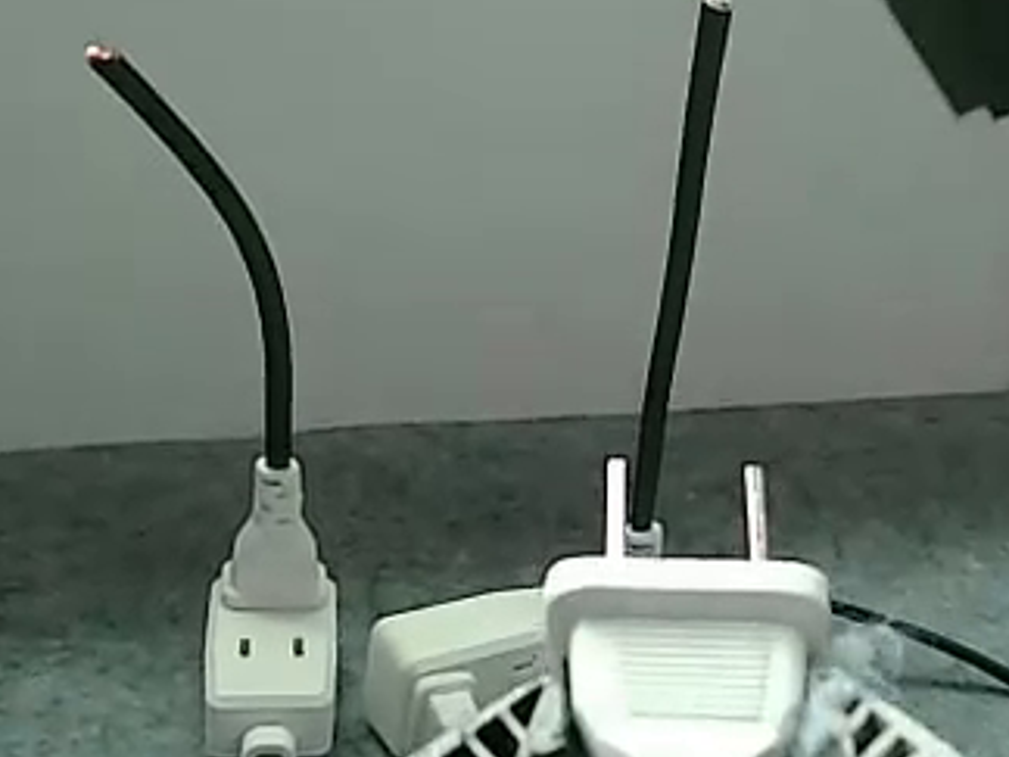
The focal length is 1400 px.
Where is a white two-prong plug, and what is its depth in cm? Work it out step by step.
Pixel: (269, 612)
Endpoints: (267, 753), (276, 472)
Size in pixels = √((276 − 267)² + (753 − 472)²) = 281 px
Physical size ≈ 6.2 cm
Distance = focal length × physical size / size in pixels = 1400 × 6.2 / 281 = 30.9 cm
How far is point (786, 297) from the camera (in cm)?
50.5
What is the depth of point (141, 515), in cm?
39.2
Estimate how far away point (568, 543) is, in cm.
41.5
